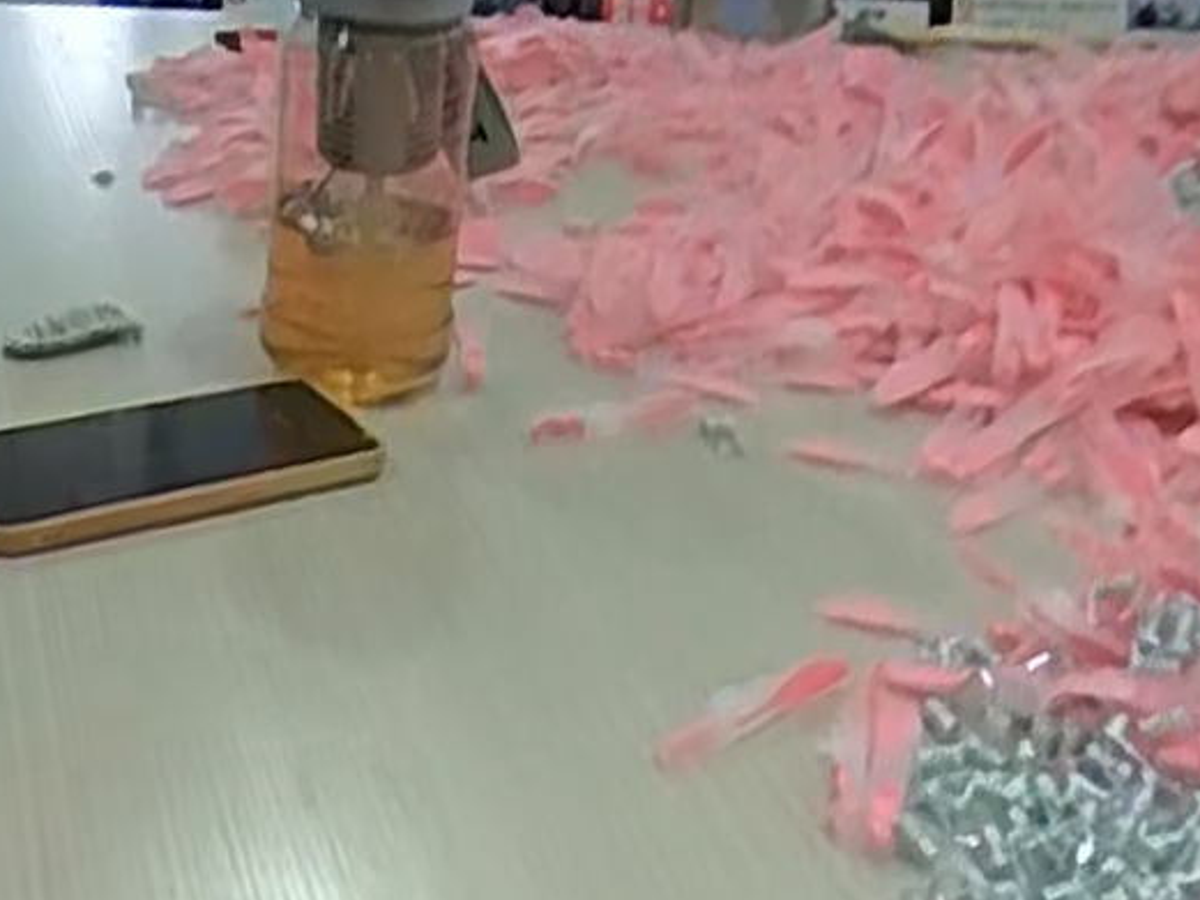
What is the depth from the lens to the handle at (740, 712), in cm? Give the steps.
Opposite edges: (654, 754), (844, 658)
Real size across the line of sight ≈ 6.6 cm
Size in pixels = √((844 - 654)² + (754 - 658)²) = 213 px
Focal length ≈ 1630 px
Depth = focal length · real size / size in pixels = 1630 · 6.6 / 213 = 50.5 cm
